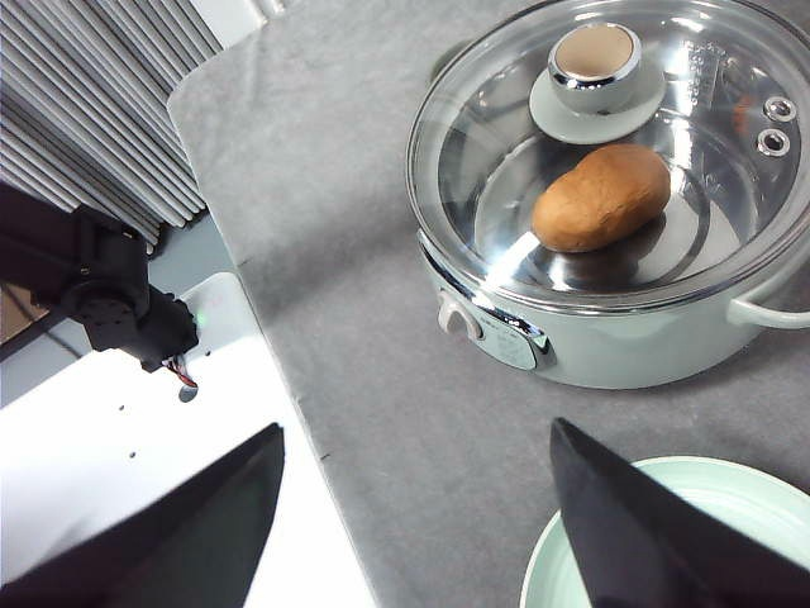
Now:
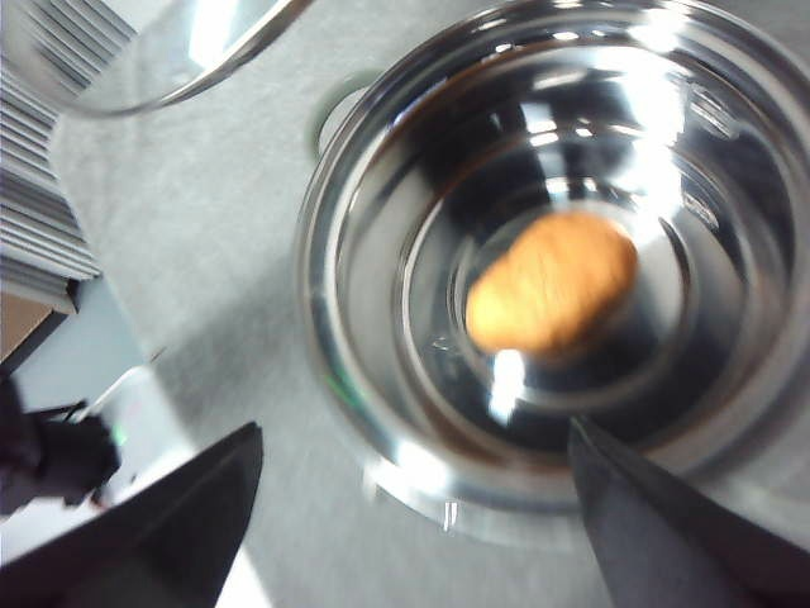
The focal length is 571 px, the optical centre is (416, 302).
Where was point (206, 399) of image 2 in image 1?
[284, 298]
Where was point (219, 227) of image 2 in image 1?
[314, 171]
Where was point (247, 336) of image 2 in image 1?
[327, 253]
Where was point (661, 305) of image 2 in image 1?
[682, 235]
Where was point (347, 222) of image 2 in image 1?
[453, 132]
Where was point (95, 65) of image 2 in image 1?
[180, 74]
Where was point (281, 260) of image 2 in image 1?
[365, 198]
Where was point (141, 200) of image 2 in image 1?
[248, 146]
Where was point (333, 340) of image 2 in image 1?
[436, 204]
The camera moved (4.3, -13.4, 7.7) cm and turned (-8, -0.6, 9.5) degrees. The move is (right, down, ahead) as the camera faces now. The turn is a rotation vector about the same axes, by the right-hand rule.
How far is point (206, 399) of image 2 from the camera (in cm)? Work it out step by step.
Same point in image 1: (284, 298)
Lens distortion: small
Corrected for the turn = (284, 298) rotated by (8, 0.6, -9.5) degrees = (284, 240)
Disparity in y = 240 - 399 = -159 px
Pixels from centre = 240 - 302 = -62 px
Depth = (focal length * move down - pixels from centre * move ahead) / disparity = (571 * (-13.4) - (-62) * 7.7) / (-159) = (-7651.4 - (-477.4)) / (-159) = -7174 / (-159) = 45.1 cm
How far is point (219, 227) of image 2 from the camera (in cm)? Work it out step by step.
Same point in image 1: (314, 171)
Lens distortion: small
Corrected for the turn = (314, 171) rotated by (8, 0.6, -9.5) degrees = (288, 104)
Disparity in y = 104 - 227 = -123 px
Pixels from centre = 104 - 302 = -198 px
Depth = (focal length * move down - pixels from centre * move ahead) / disparity = (571 * (-13.4) - (-198) * 7.7) / (-123) = (-7651.4 - (-1524.6)) / (-123) = -6126.8 / (-123) = 49.8 cm
